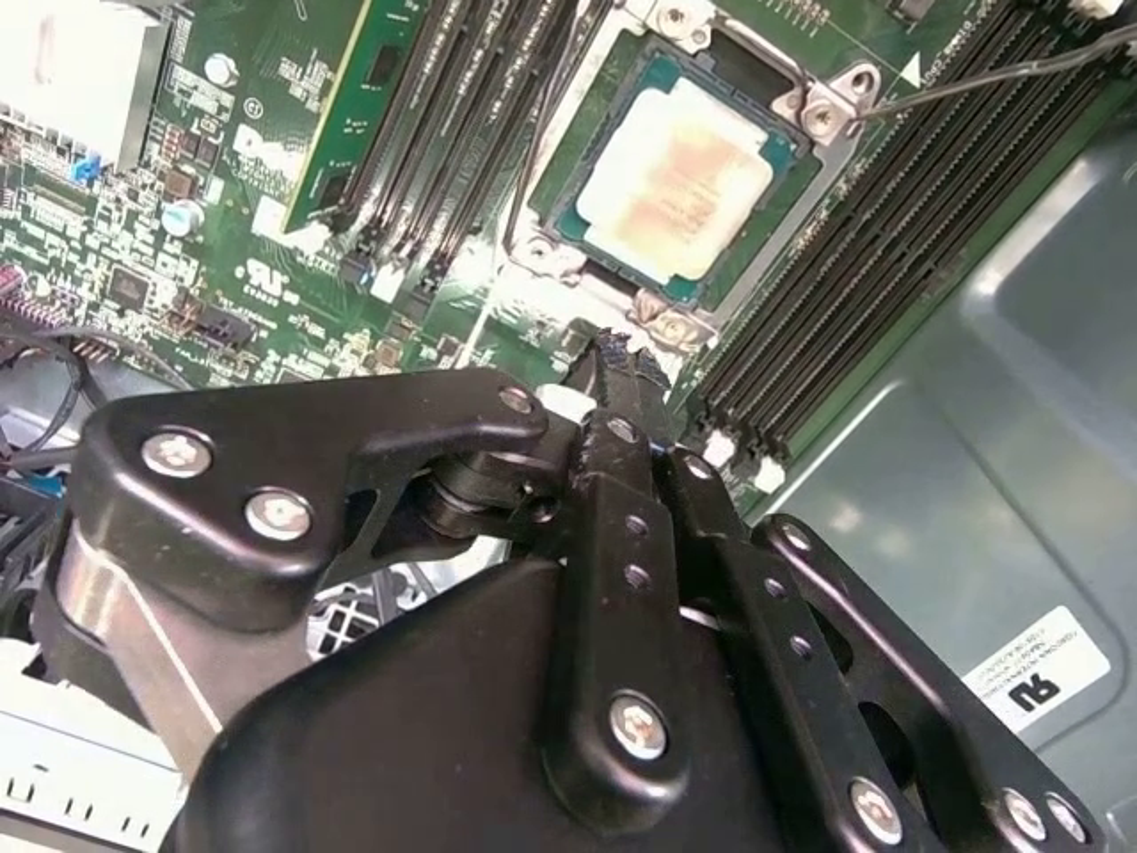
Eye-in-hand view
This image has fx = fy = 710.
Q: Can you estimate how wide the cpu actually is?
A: 4.4 centimetres
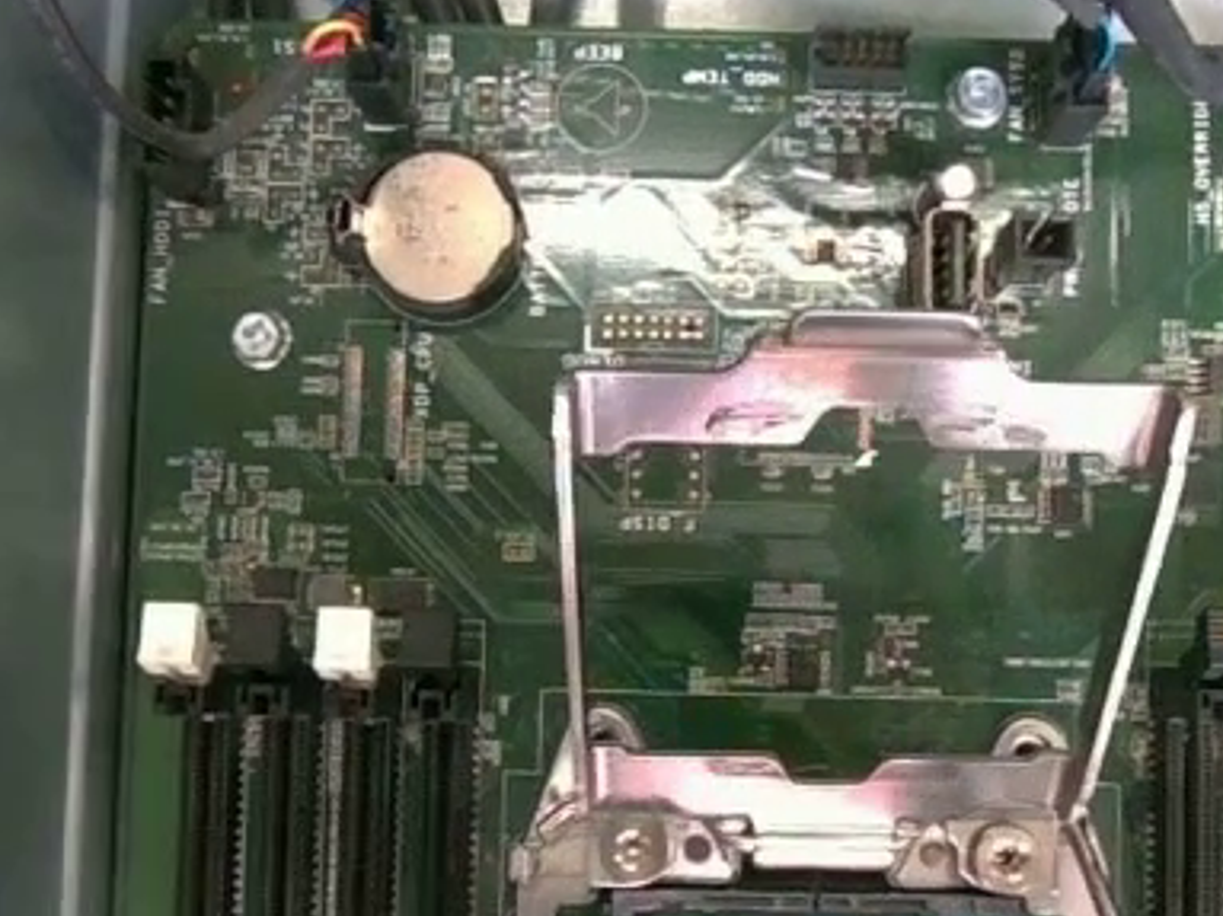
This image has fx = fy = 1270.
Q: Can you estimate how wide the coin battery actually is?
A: 2.3 centimetres
